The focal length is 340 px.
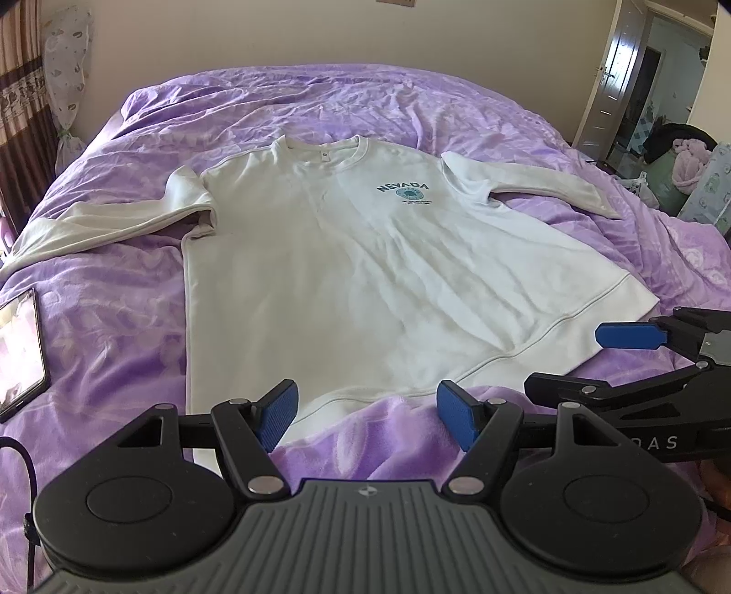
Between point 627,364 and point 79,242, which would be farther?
point 79,242

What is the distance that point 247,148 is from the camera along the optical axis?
58.3cm

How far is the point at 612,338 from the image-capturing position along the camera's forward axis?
0.19 m

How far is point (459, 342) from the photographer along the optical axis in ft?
1.02

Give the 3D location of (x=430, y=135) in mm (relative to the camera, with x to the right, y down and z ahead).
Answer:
(154, -399, 723)

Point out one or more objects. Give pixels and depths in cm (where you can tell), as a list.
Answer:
- white long-sleeved sweatshirt (347, 283): 37.5 cm
- tablet (18, 347)
- purple bedspread (114, 320): 25.3 cm
- open doorway (640, 92)

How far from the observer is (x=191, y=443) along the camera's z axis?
82mm

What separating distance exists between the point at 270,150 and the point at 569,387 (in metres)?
0.61

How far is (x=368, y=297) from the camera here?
36.3 centimetres

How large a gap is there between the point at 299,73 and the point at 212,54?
92.6 cm

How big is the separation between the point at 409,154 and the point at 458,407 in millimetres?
643

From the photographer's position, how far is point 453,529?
48 millimetres

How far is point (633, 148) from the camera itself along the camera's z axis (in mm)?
3121

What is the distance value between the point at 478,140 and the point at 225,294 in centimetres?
69.9

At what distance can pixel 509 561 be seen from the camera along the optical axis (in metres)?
0.04

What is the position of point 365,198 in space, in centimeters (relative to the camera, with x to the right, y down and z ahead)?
(0.2, -16.8, 52.2)

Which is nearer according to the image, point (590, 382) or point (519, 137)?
point (590, 382)

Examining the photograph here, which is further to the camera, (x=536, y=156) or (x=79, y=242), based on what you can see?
(x=536, y=156)
